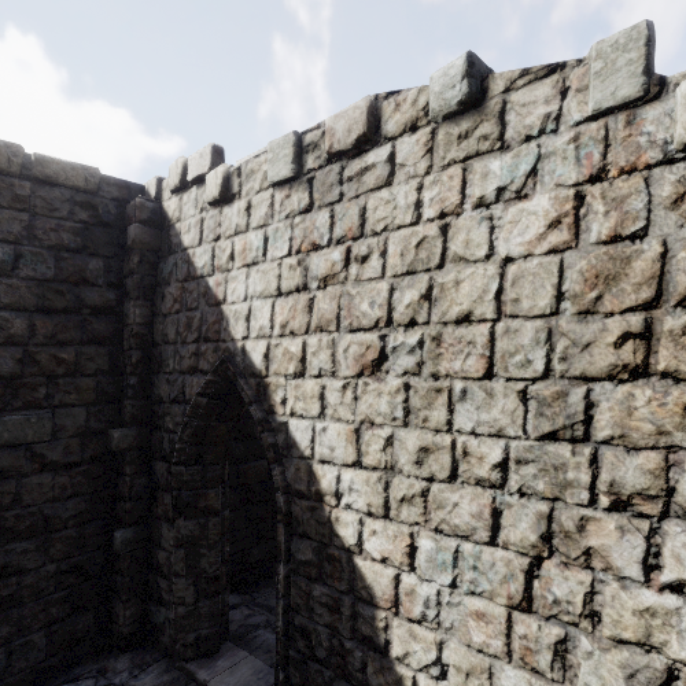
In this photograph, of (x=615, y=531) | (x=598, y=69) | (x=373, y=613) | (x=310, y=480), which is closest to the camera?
(x=615, y=531)

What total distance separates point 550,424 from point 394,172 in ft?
8.19

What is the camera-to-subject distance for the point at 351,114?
4164mm

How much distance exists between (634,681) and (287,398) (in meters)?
3.60

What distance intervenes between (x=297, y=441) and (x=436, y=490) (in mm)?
1702

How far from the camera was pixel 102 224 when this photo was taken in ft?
21.7

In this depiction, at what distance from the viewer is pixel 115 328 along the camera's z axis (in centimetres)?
667

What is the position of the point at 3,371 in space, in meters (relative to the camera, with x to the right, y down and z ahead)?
(-4.13, 0.37, 5.74)

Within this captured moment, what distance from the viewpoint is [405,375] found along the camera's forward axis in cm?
367

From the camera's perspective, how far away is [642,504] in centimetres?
246

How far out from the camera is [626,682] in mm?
2467

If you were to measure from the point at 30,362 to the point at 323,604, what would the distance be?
4.73 meters

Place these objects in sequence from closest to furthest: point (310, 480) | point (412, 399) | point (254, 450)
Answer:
point (412, 399) → point (310, 480) → point (254, 450)

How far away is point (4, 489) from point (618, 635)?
6.70m

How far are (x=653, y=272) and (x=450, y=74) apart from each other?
2.18 m

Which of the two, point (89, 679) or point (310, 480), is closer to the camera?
point (310, 480)

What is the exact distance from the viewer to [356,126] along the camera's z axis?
4122 mm

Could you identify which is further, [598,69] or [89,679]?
[89,679]

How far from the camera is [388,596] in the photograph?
12.3 ft

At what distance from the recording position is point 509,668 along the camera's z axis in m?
2.97

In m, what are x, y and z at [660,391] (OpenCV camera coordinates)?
(1.88, 0.29, 2.44)

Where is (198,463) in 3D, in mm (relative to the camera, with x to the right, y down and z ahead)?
(-1916, 1624, 5957)

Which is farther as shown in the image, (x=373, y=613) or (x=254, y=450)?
(x=254, y=450)
